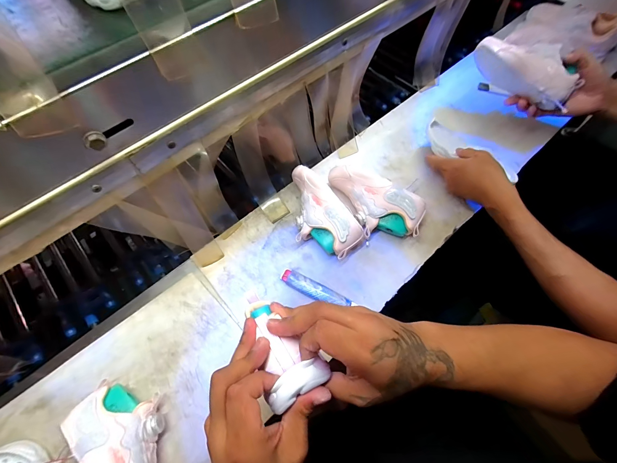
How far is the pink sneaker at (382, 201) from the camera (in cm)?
53.1
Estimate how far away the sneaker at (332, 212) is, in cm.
52.7
